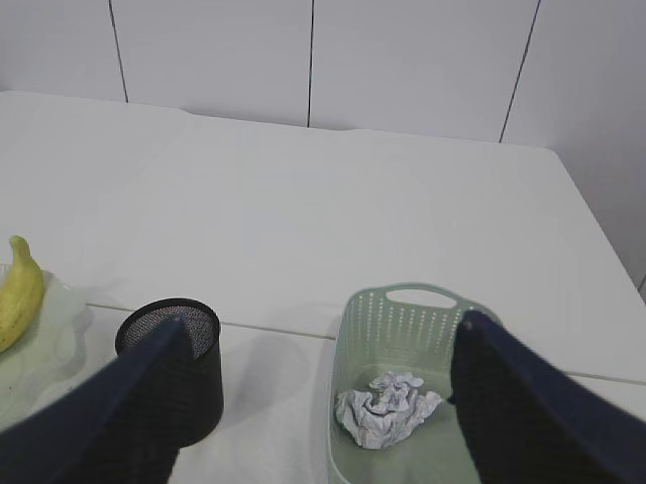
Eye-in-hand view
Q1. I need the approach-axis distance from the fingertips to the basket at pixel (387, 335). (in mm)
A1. Approximately 319 millimeters.

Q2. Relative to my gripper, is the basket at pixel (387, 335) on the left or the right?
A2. Easy: right.

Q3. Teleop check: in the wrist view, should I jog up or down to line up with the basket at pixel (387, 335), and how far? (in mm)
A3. Target offset 247 millimeters down.

